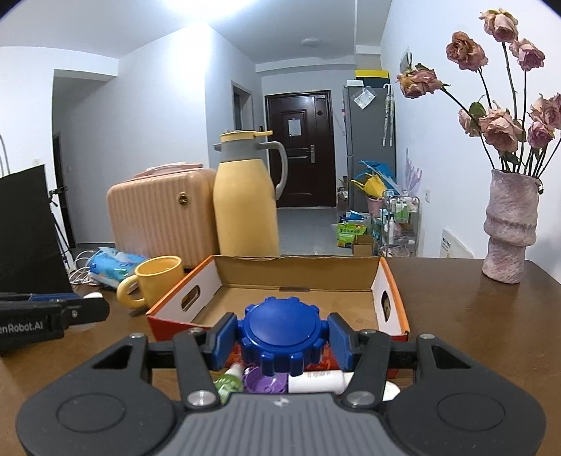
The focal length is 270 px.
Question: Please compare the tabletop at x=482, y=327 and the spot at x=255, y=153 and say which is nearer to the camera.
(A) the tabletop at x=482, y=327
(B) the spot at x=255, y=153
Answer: (A)

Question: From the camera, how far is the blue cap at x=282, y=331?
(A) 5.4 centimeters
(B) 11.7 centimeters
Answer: (B)

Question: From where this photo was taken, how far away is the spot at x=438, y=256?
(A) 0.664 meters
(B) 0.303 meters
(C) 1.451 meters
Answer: (C)

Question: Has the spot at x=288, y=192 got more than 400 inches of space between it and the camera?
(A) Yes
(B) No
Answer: (B)

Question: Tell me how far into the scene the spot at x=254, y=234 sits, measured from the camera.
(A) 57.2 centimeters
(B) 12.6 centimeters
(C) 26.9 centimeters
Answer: (A)

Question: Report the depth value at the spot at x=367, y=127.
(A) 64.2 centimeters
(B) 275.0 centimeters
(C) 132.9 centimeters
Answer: (B)

